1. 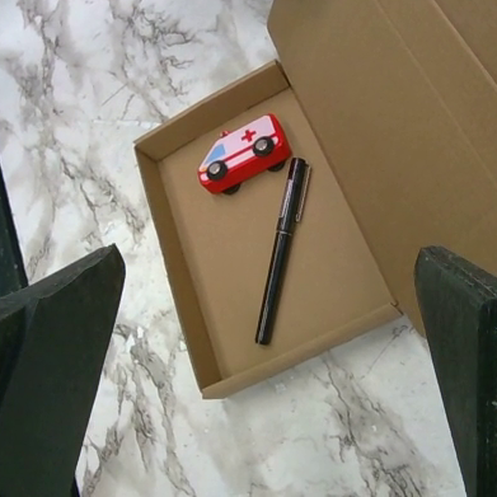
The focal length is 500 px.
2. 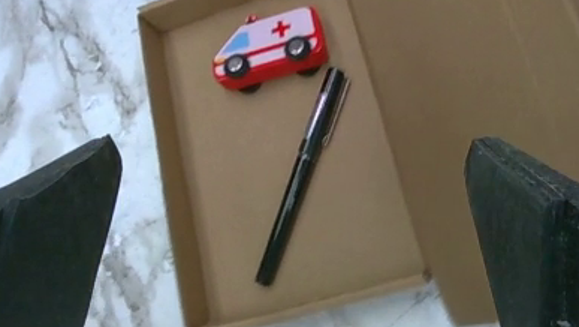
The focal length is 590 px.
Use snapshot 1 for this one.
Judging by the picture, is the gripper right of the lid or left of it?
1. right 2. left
2

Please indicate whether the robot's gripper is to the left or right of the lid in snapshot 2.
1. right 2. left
2

